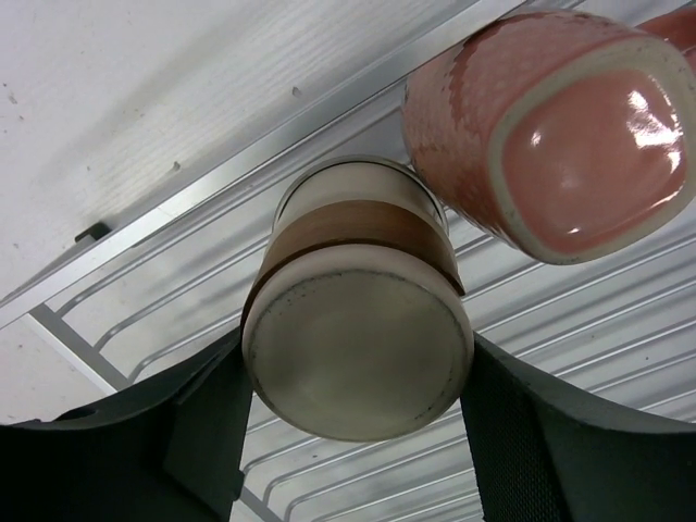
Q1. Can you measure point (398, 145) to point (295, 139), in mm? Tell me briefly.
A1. It's about 107 mm.

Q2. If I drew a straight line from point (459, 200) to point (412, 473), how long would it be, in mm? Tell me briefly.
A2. roughly 286 mm

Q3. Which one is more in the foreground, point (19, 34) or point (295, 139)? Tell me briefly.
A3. The nearer one is point (295, 139).

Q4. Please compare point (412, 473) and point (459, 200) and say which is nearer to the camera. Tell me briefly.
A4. Point (459, 200) sits closer.

